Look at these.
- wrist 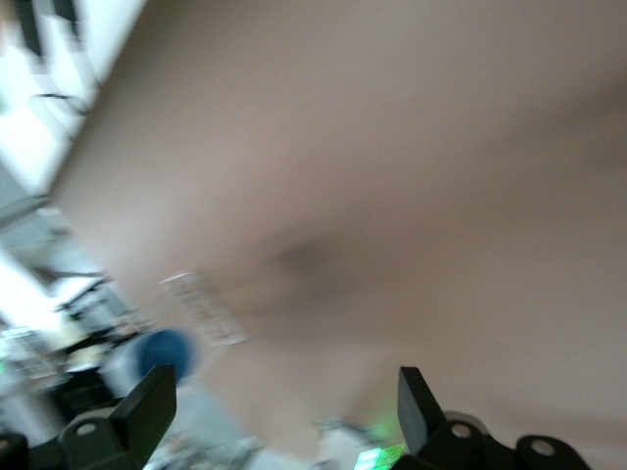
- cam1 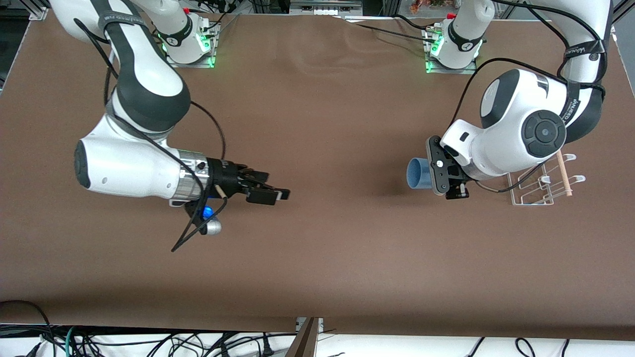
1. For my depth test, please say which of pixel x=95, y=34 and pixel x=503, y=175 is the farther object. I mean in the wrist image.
Pixel x=95, y=34 is the more distant one.
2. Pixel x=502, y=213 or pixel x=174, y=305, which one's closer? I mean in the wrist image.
Pixel x=502, y=213 is nearer.
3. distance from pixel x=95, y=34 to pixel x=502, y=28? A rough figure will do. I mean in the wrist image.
The distance is about 629 mm.
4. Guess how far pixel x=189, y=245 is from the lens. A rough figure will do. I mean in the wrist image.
The depth is 862 mm.
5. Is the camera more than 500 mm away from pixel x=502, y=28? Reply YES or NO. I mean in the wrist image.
NO
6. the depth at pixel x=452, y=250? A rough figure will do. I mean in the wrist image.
Somewhere near 503 mm.
